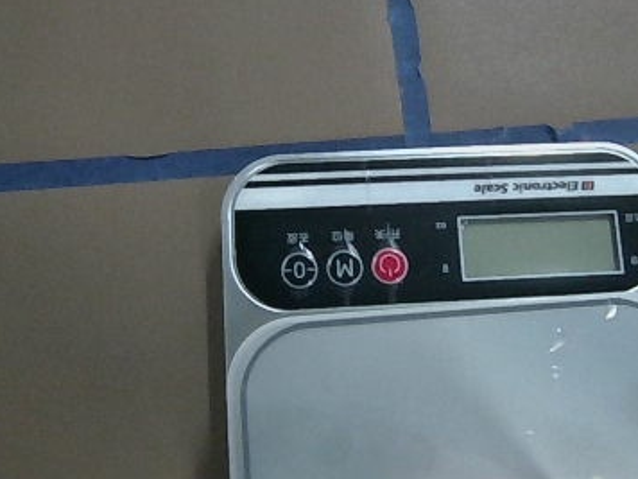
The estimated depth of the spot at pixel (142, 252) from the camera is 29.3 centimetres.
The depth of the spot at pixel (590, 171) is 27.8 centimetres.
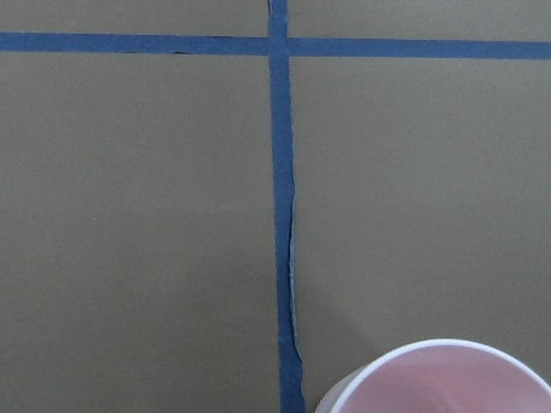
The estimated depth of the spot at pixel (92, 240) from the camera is 24.0 centimetres.
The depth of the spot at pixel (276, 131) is 25.9 centimetres.
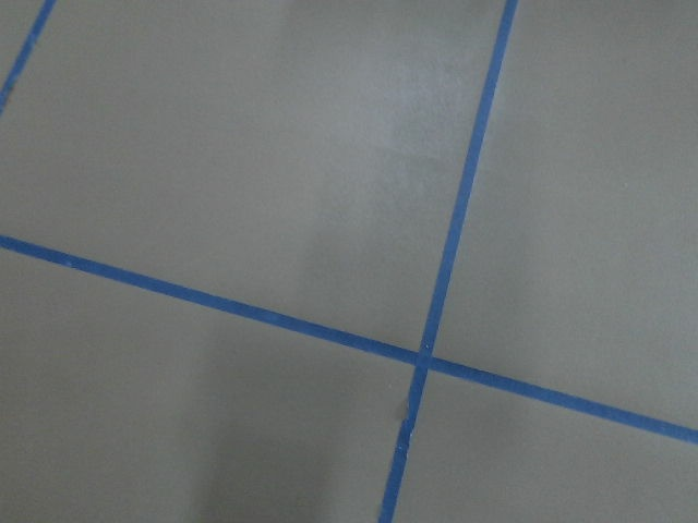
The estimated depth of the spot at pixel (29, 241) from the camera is 40.5 centimetres.
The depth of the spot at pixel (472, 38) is 44.5 centimetres.
